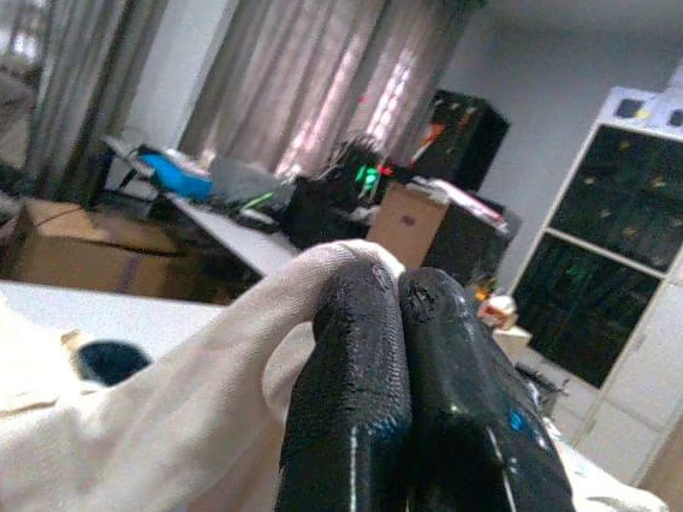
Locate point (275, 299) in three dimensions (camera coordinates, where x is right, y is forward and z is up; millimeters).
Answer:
(-14, 103, -9)

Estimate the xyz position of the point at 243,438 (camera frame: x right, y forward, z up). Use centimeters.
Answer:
(-2.2, 11.2, -4.1)

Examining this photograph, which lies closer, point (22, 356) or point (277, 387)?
point (277, 387)

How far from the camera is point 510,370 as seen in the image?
7.2 cm

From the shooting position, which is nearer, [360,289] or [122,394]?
[360,289]

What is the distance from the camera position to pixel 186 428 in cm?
11.7

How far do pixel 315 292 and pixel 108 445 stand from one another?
0.304 feet

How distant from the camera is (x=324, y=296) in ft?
0.305

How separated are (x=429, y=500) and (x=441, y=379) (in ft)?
0.049

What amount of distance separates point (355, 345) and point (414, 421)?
1.3 centimetres

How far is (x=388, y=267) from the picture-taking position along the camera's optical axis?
0.318 ft

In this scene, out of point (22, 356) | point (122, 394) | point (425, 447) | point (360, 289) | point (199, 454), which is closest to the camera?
point (425, 447)

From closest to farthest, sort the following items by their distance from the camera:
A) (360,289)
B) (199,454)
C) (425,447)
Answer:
(425,447) < (360,289) < (199,454)

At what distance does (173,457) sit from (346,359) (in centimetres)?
7.6

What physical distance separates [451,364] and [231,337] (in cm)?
5.9

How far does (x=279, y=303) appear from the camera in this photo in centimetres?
10.3

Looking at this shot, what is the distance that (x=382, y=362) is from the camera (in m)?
0.067

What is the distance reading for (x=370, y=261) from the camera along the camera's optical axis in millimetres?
96

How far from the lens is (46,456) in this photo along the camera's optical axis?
0.555ft

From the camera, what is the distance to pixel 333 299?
8.4 cm

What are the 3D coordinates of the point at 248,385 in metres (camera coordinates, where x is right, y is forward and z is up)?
(-0.020, 0.107, -0.028)

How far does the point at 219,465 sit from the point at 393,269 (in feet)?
0.204

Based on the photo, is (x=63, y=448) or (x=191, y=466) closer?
(x=191, y=466)
